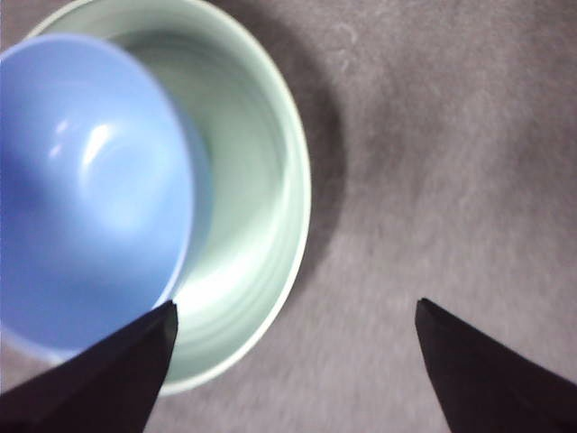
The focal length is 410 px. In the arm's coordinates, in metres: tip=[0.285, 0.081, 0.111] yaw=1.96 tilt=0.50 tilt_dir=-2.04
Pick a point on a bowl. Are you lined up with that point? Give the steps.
Bowl: pixel (87, 189)
Spot straight below the gripper: (352, 276)
Error right in the picture ≈ -0.155 m
Error up in the picture ≈ 0.043 m
Picture right, in the arm's axes = (cos(yaw), sin(yaw)) = (cos(1.96), sin(1.96)) = (-0.379, 0.925)
Picture up, in the arm's axes = (-sin(yaw), cos(yaw)) = (-0.925, -0.379)
Move = error right * picture right + error up * picture up = -0.155 * (-0.379, 0.925) + 0.043 * (-0.925, -0.379) = (0.019, -0.160) m
Goal = tip + move = (0.285, 0.081) + (0.019, -0.160) = (0.304, -0.079) m
Distance to move = sqrt(0.019^2 + (-0.160)^2) = 0.161 m
Lined up (within 0.02 m)? 0.161 >= 0.02, so no
